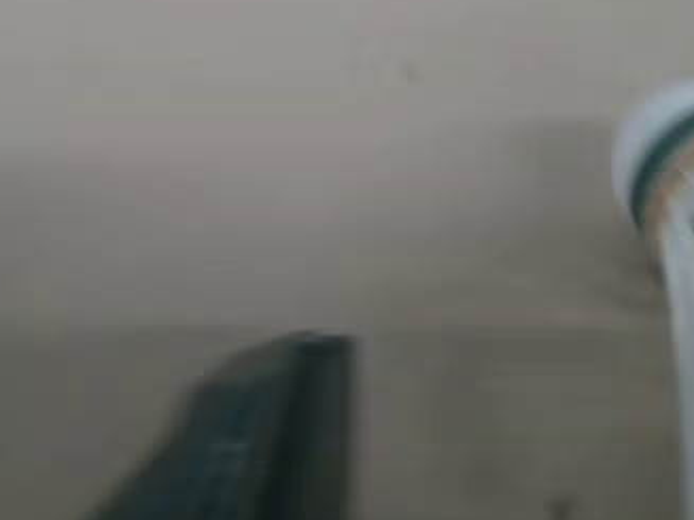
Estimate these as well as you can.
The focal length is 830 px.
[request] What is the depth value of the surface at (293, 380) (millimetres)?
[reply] I'd estimate 78 millimetres.
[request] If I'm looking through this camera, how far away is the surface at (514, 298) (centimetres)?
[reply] Somewhere near 13 centimetres.
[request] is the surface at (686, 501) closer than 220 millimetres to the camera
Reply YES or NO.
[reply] YES
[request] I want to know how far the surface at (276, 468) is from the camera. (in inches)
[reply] Roughly 3 inches from the viewpoint.
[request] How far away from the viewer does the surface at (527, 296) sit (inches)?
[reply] Approximately 5 inches.
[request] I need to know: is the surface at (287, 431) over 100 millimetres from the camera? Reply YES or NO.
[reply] NO
